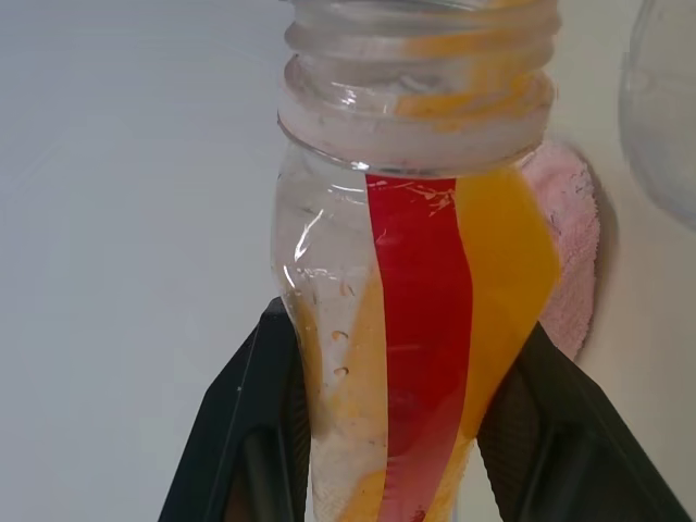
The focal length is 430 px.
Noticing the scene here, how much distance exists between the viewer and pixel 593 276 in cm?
30.7

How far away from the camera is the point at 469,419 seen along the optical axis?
6.9cm

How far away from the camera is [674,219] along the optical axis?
260mm

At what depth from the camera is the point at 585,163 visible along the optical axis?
353 millimetres

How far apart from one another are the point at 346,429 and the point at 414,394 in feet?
0.050

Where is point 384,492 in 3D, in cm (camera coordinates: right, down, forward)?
(0.6, 4.4, 7.9)

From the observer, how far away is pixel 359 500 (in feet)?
0.273

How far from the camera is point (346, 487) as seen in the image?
0.082 metres

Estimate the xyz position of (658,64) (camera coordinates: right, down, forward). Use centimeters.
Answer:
(21.4, -13.6, 29.3)

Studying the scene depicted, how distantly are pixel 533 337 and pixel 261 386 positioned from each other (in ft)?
0.144

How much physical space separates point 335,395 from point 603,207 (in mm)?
331

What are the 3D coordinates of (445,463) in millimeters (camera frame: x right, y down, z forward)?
(17, 36, 75)

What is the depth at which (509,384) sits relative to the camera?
66 mm

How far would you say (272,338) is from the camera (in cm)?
7.2

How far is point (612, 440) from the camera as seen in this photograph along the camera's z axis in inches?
2.45
